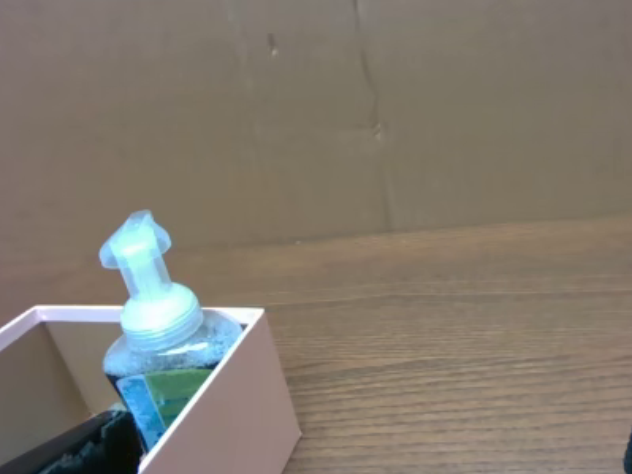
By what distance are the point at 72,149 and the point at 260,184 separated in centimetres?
25.1

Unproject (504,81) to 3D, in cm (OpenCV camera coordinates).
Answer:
(20.0, -16.4, 52.8)

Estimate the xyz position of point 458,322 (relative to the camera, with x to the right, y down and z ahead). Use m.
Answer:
(0.126, 0.075, 0.438)

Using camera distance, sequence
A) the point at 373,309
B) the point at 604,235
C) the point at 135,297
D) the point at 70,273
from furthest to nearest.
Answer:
the point at 70,273 → the point at 604,235 → the point at 373,309 → the point at 135,297

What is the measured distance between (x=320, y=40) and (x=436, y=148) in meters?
0.17

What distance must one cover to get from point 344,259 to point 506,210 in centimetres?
19.9

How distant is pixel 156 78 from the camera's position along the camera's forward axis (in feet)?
2.06

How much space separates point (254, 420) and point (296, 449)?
6.3cm

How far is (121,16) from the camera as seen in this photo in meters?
0.60

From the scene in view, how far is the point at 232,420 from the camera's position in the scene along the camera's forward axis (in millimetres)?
279

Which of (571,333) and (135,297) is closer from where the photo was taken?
(135,297)

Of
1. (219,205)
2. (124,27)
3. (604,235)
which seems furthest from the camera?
(219,205)

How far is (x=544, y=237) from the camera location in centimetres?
54.7

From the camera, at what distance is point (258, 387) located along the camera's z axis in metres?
0.31

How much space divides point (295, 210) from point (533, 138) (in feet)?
0.97

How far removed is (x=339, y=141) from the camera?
23.76 inches

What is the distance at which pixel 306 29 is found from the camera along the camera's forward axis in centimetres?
55.9

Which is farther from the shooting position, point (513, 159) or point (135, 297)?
point (513, 159)

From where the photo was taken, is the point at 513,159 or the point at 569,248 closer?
the point at 569,248

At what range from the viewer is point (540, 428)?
313 millimetres

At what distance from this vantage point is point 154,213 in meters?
0.71

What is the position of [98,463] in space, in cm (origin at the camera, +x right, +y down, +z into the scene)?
(-3.5, 3.7, 8.6)

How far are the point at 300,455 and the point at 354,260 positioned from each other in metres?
0.28
